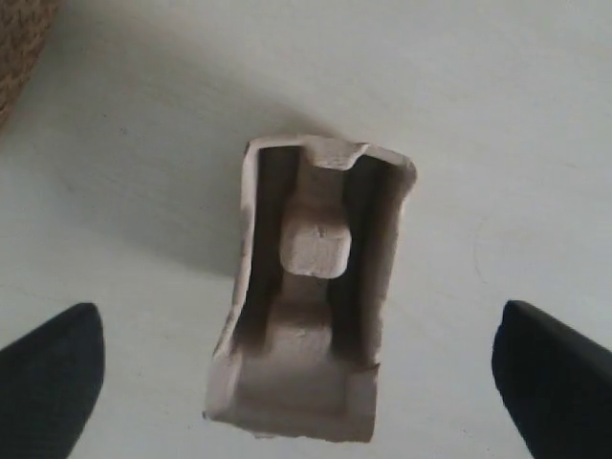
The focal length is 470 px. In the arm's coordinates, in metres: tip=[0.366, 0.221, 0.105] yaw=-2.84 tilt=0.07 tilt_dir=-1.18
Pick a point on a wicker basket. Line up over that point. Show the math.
Wicker basket: at (18, 38)
Where the gripper would land: (302, 249)
Error right in the image ≈ -0.101 m
Error up in the image ≈ 0.073 m
Image right, in the arm's axes = (cos(yaw), sin(yaw)) = (cos(-2.84), sin(-2.84)) = (-0.955, -0.297)
Image up, in the arm's axes = (-sin(yaw), cos(yaw)) = (0.297, -0.955)
Move = error right × image right + error up × image up = -0.101 × (-0.955, -0.297) + 0.073 × (0.297, -0.955) = (0.118, -0.040) m
Target = tip + move = (0.366, 0.221) + (0.118, -0.040) = (0.484, 0.181) m
Length of the move = √(0.118² + (-0.040)²) = 0.125 m
Lined up before moving (within 0.02 m)? 0.125 ≥ 0.02, so no
